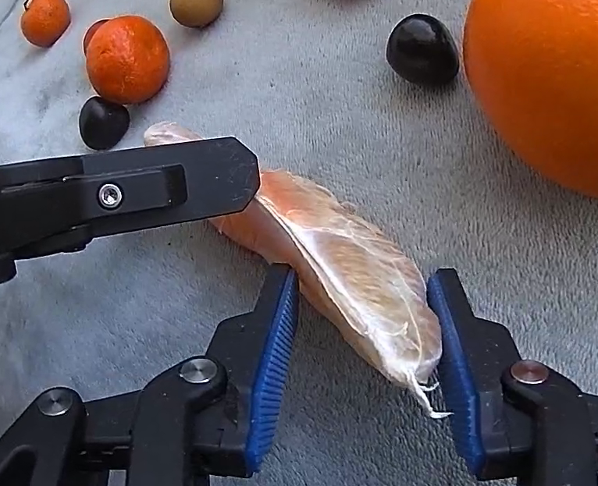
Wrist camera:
real distance the point at (457,134) to the point at (196,319): 4.1 inches
the point at (457,134) depth estimate: 5.5 inches
the point at (44,119)-the point at (386,395) closer to camera: the point at (386,395)
the point at (386,395) → the point at (411,216) length: 2.1 inches
distance from camera to the point at (196,319): 6.3 inches
the point at (531,81) or the point at (399,147) farther away: the point at (399,147)
Euclidean the point at (399,147)–the point at (44,119): 8.2 inches
